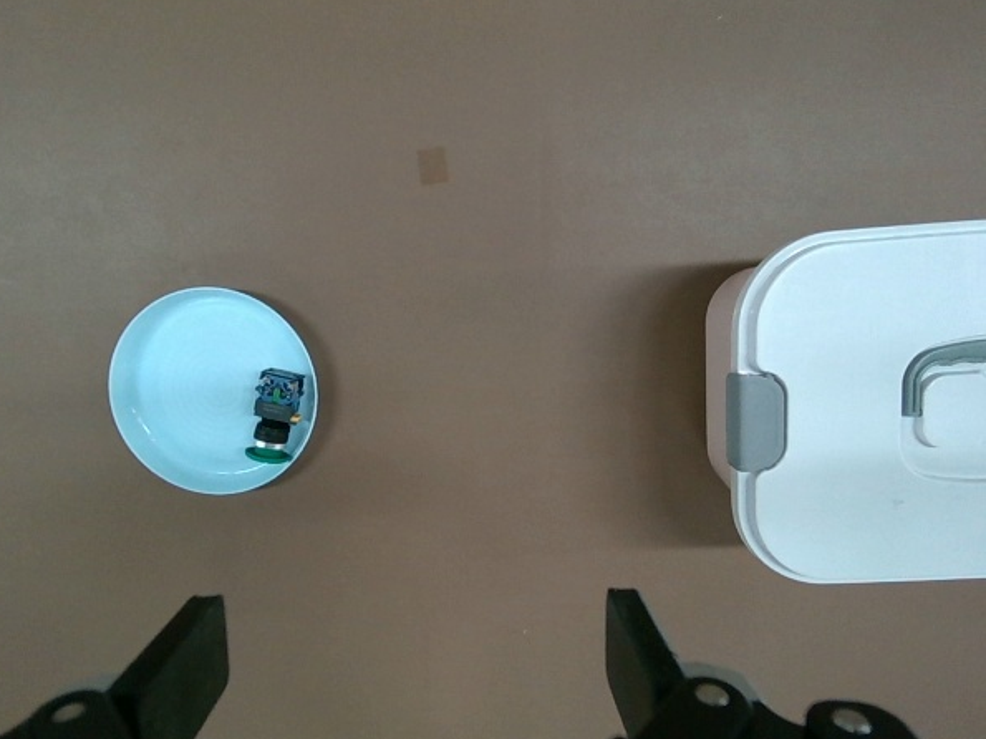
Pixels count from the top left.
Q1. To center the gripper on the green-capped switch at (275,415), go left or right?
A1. Left.

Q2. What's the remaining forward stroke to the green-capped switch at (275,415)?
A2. About 385 mm.

